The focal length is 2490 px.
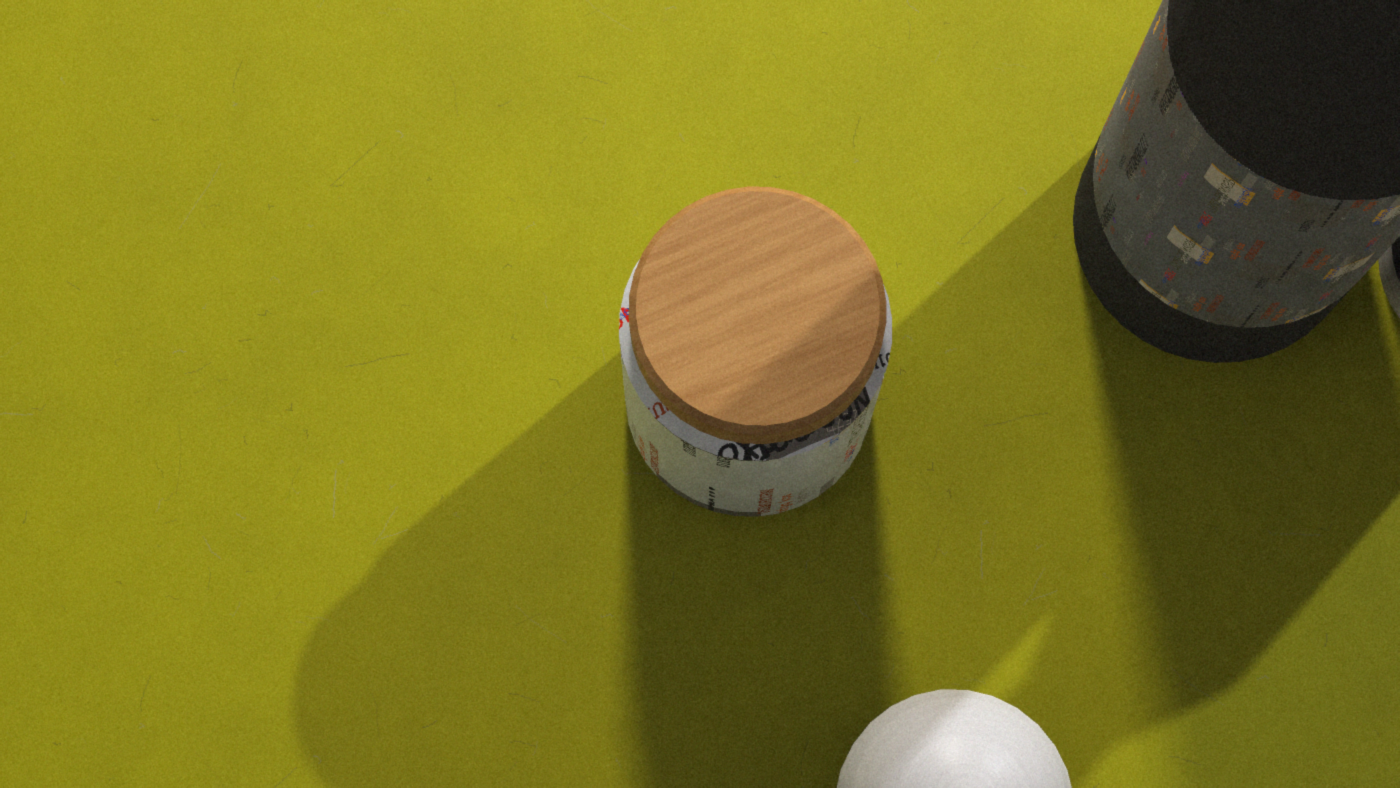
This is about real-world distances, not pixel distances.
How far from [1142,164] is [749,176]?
0.15 meters

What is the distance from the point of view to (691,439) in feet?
2.20

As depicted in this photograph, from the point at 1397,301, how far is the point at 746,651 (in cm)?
22.7

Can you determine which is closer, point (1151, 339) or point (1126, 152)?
point (1126, 152)

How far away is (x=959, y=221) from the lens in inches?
30.41

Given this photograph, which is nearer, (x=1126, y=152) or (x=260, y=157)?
(x=1126, y=152)

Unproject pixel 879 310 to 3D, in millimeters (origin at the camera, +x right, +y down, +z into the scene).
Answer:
(48, -22, 659)

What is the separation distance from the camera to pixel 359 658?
2.420ft

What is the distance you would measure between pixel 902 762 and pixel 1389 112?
223 mm

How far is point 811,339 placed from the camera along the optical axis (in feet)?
2.15

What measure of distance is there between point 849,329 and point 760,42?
0.16 meters

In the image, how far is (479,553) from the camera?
2.447ft

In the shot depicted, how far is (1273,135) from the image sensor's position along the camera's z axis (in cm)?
58.9

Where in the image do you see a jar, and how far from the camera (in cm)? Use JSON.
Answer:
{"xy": [753, 350], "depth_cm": 65.6}

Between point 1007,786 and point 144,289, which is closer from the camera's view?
point 1007,786

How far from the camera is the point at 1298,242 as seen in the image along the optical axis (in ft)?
2.12

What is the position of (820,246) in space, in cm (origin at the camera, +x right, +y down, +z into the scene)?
(3.2, -3.9, 66.3)

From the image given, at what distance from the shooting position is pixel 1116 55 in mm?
786
